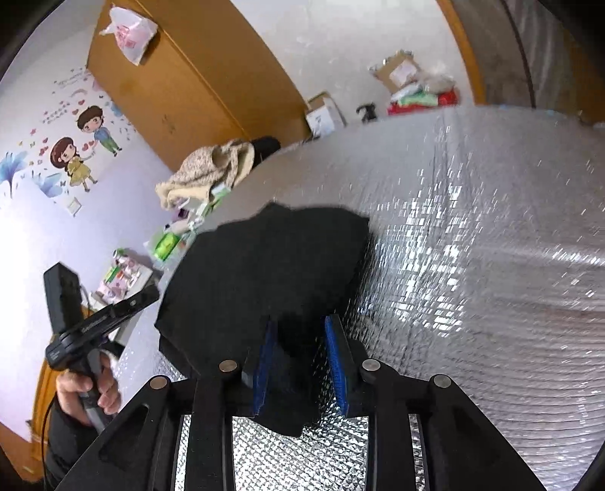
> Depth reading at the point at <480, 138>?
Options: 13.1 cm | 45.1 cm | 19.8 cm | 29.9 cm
19.8 cm
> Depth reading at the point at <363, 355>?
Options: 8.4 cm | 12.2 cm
8.4 cm
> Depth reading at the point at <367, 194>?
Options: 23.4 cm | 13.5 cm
23.4 cm
